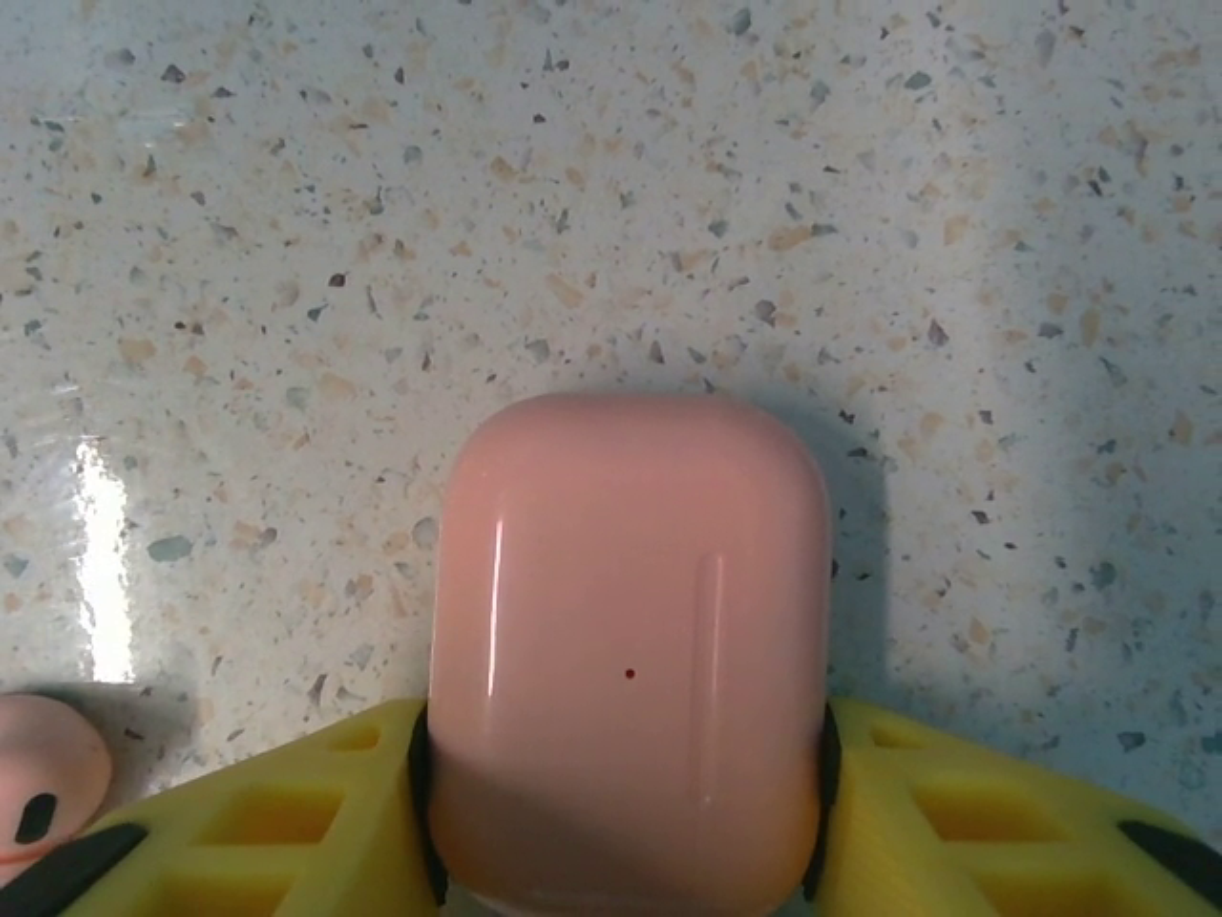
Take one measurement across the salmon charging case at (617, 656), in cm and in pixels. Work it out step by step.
Actual span ≈ 4.2 cm
Opposite edges: (433, 648), (824, 665)
Span in the image = sqrt((824 - 433)^2 + (665 - 648)^2) = 391 px
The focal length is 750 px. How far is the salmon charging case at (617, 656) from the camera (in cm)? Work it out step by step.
Depth = focal length * actual span / span in the image = 750 * 4.2 / 391 = 8.1 cm
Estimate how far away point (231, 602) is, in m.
0.097
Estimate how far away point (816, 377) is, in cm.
10.1
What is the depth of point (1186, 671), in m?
0.100
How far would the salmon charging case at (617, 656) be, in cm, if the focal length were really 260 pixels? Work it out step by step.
Depth = focal length * actual span / span in the image = 260 * 4.2 / 391 = 2.8 cm
